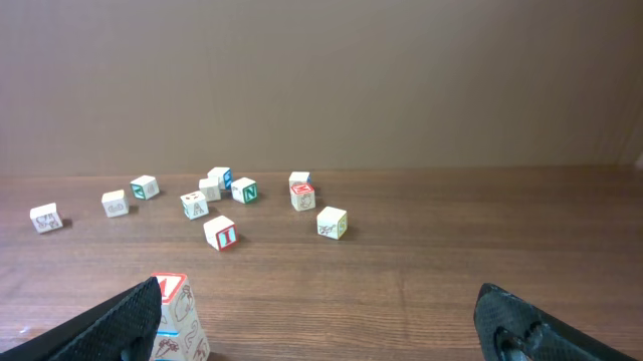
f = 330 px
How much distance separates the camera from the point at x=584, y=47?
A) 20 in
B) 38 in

A)

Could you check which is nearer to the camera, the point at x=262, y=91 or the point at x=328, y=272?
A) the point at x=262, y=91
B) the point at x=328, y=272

B)

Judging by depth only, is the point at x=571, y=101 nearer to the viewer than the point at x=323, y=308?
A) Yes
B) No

B)

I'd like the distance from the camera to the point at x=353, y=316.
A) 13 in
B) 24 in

A)

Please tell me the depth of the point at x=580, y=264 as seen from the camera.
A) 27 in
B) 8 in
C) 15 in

C)

